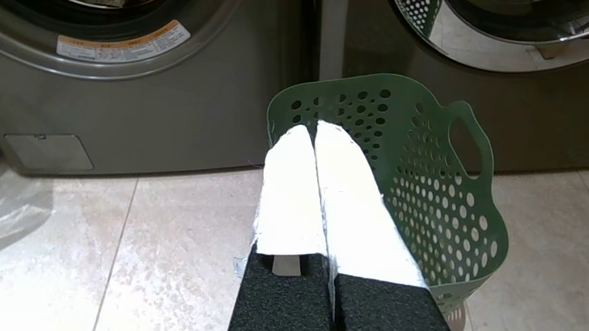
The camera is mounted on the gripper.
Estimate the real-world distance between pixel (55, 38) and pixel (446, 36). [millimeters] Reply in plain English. Pixel (55, 38) and pixel (446, 36) sit about 683mm from each other.
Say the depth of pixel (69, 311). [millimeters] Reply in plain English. The range from the camera to pixel (69, 311) is 802mm.
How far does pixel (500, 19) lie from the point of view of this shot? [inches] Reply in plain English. Pixel (500, 19) appears at a camera distance of 28.2in.
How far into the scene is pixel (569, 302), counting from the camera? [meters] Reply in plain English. Pixel (569, 302) appears at a camera distance of 0.827m.
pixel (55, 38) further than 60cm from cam Yes.
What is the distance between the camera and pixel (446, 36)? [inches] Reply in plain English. Pixel (446, 36) appears at a camera distance of 28.4in.
